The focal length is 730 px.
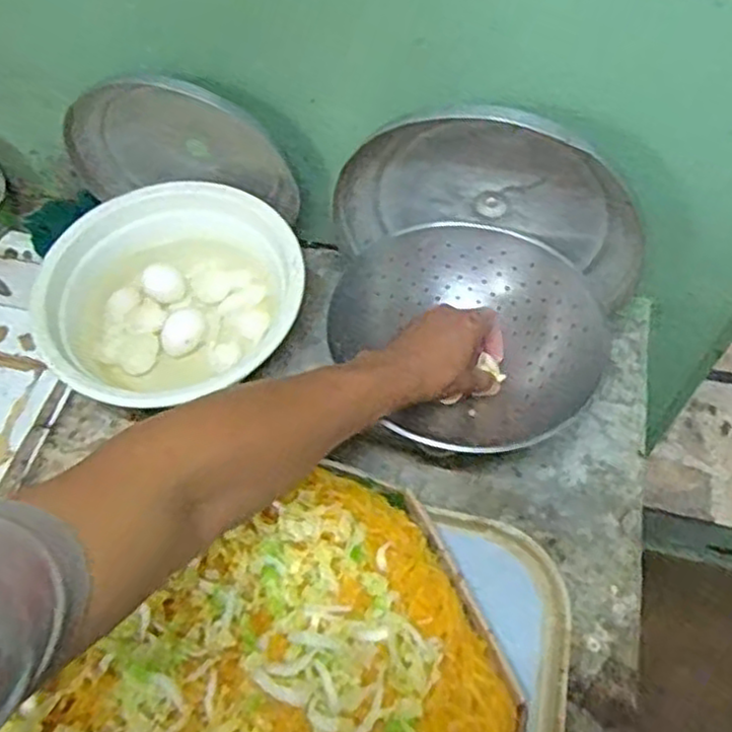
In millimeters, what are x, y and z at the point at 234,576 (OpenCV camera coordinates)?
(-100, 158, 558)

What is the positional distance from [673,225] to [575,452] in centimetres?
22.7

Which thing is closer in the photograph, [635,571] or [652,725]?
[635,571]

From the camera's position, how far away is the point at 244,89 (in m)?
0.66

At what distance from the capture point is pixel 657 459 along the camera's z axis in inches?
52.83

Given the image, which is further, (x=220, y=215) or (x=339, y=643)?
(x=220, y=215)

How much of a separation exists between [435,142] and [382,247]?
0.11 metres

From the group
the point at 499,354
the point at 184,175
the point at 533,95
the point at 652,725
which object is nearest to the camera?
the point at 533,95

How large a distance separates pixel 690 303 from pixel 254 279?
44.3cm

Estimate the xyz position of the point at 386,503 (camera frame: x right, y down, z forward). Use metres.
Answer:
(0.016, 0.110, 0.603)

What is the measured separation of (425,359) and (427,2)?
11.12 inches

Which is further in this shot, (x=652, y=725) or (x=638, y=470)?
(x=652, y=725)

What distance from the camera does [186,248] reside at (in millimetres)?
746

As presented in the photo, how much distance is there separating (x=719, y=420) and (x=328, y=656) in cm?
111.5

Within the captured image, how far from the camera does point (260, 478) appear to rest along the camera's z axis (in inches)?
16.40

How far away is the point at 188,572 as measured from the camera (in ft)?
1.84

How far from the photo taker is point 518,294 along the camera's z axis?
69.5 cm

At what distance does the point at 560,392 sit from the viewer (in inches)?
25.82

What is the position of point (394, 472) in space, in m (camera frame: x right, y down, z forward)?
(0.025, 0.095, 0.669)

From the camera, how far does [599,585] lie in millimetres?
624

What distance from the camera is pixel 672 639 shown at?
55.35 inches

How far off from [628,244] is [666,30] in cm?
17.0

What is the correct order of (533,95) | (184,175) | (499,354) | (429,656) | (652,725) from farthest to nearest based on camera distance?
(652,725) > (184,175) > (499,354) > (533,95) > (429,656)
